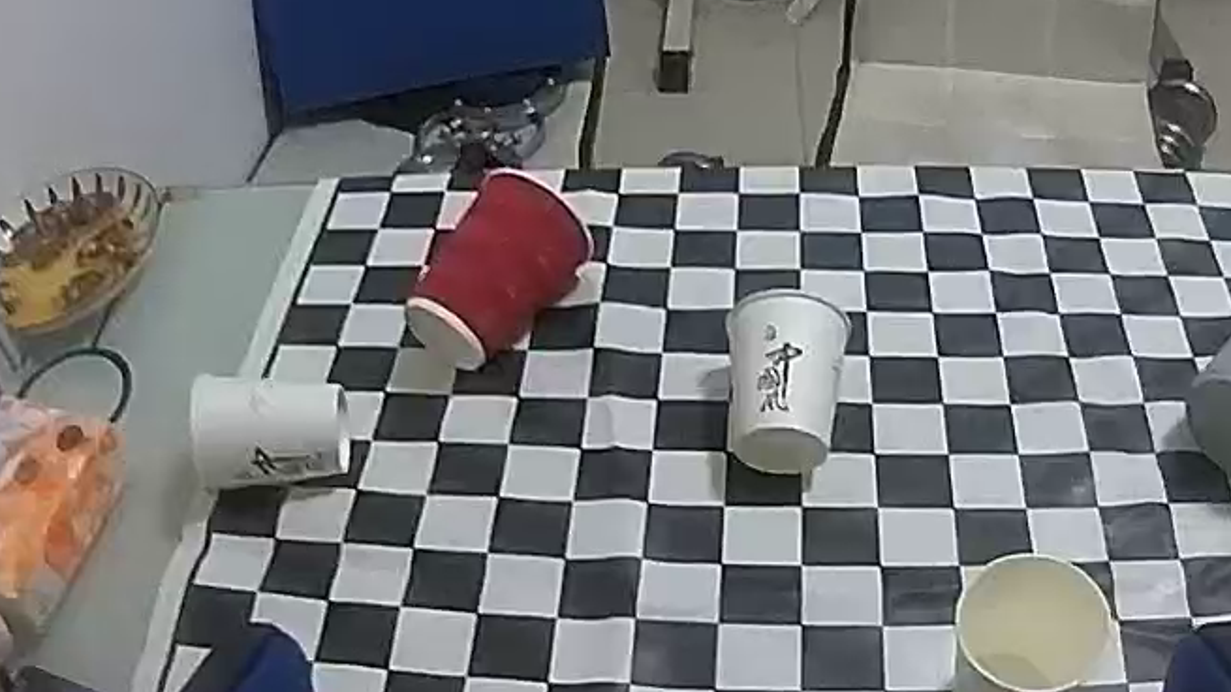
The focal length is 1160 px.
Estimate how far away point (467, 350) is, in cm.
71.3
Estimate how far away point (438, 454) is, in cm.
68.9
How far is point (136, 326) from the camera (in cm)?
76.8
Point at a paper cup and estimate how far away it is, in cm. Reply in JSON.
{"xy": [792, 341], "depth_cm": 66.3}
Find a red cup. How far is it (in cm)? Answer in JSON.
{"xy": [519, 247], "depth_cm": 72.4}
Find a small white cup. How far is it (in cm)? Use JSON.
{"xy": [1030, 629], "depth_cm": 51.2}
